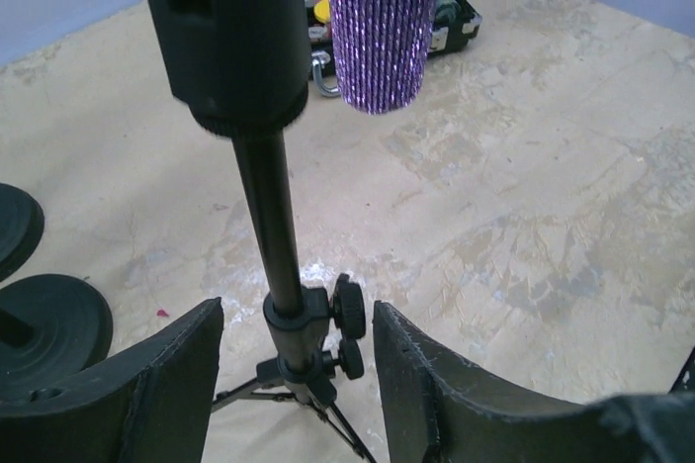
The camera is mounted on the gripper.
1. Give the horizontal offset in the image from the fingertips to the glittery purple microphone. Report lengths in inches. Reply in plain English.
The left-right offset of the glittery purple microphone with respect to the end effector is 1.2 in right.
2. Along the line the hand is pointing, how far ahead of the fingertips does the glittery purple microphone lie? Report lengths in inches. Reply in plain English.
Along where the gripper points, the separation between its tips and the glittery purple microphone is 2.7 in.
